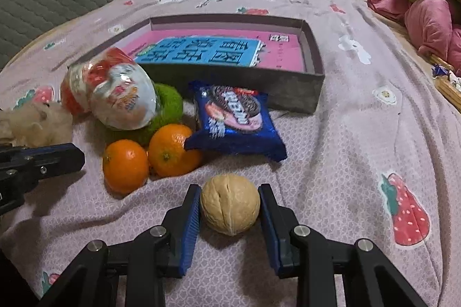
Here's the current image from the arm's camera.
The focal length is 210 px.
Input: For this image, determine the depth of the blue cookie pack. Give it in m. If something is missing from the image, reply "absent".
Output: 0.137
